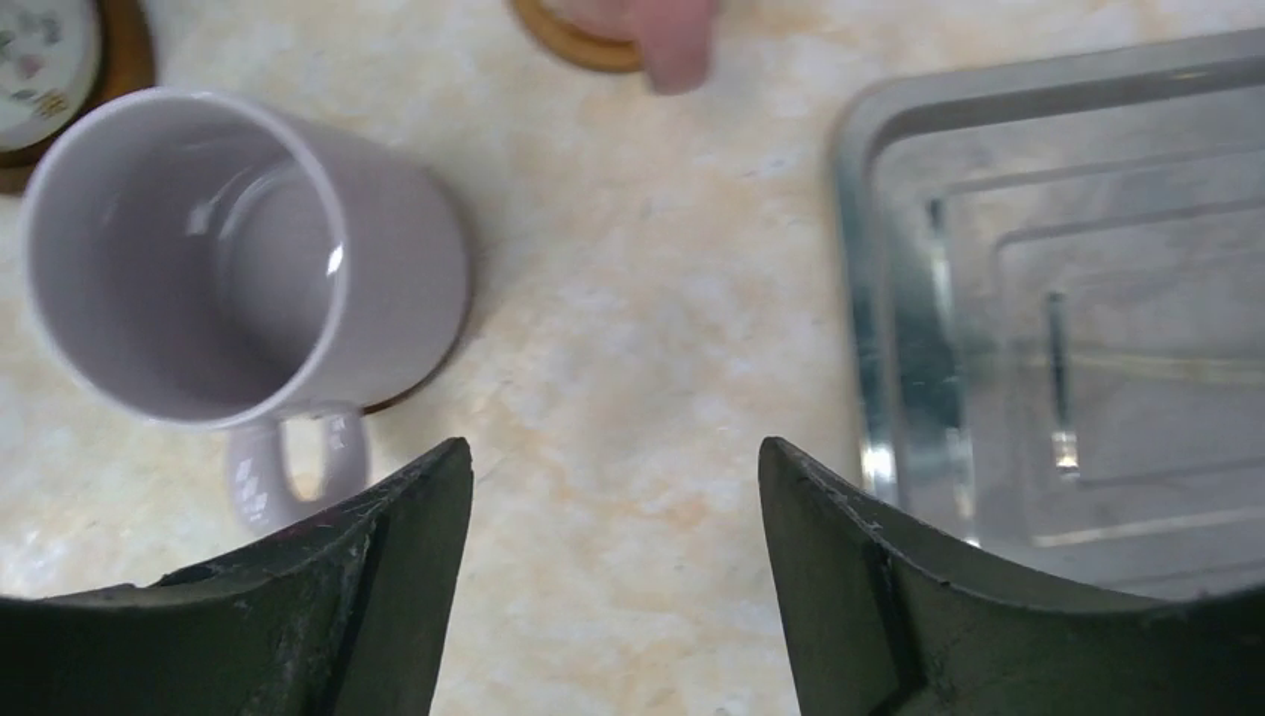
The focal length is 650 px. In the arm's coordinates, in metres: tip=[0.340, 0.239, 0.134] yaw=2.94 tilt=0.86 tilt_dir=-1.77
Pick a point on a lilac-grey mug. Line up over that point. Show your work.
Lilac-grey mug: pixel (248, 257)
Where the gripper would land: (620, 409)
Offset right in the image ≈ -0.146 m
Offset up in the image ≈ 0.060 m
Image right, in the arm's axes = (cos(yaw), sin(yaw)) = (cos(2.94), sin(2.94)) = (-0.980, 0.200)
Image up, in the arm's axes = (-sin(yaw), cos(yaw)) = (-0.200, -0.980)
Move = offset right · image right + offset up · image up = -0.146 · (-0.980, 0.200) + 0.060 · (-0.200, -0.980) = (0.131, -0.088) m
Goal = tip + move = (0.340, 0.239) + (0.131, -0.088) = (0.471, 0.151) m
Distance to move = √(0.131² + (-0.088)²) = 0.158 m
Lined up to begin with (within 0.02 m)? 0.158 ≥ 0.02, so no
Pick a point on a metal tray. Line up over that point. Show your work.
Metal tray: pixel (1052, 182)
Where the gripper would land: (620, 409)
Offset right in the image ≈ 0.175 m
Offset up in the image ≈ 0.093 m
Image right, in the arm's axes = (cos(yaw), sin(yaw)) = (cos(2.94), sin(2.94)) = (-0.980, 0.200)
Image up, in the arm's axes = (-sin(yaw), cos(yaw)) = (-0.200, -0.980)
Move = offset right · image right + offset up · image up = 0.175 · (-0.980, 0.200) + 0.093 · (-0.200, -0.980) = (-0.190, -0.056) m
Goal = tip + move = (0.340, 0.239) + (-0.190, -0.056) = (0.150, 0.183) m
Distance to move = √((-0.190)² + (-0.056)²) = 0.198 m
Lined up to begin with (within 0.02 m)? 0.198 ≥ 0.02, so no
